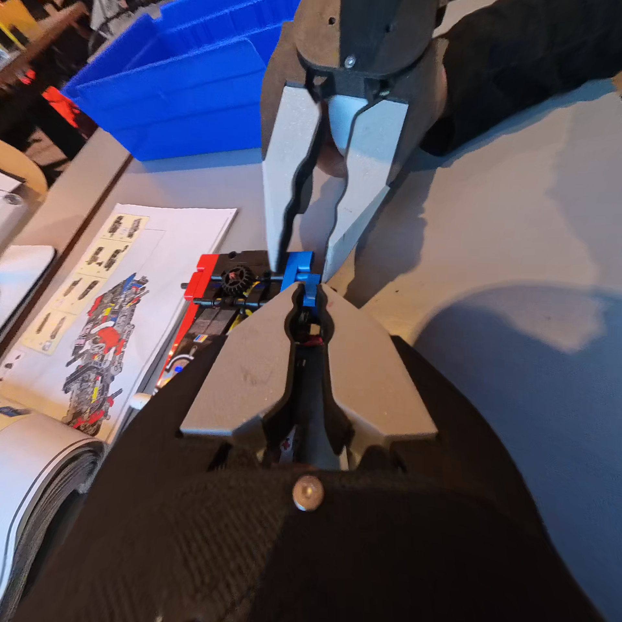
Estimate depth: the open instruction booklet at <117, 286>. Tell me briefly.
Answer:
Roughly 281 millimetres from the viewpoint.
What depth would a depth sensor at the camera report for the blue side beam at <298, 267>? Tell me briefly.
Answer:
Around 164 millimetres.
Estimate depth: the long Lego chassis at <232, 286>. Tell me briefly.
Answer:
164 millimetres.
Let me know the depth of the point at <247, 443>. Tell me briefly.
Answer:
I'd say 65 millimetres.
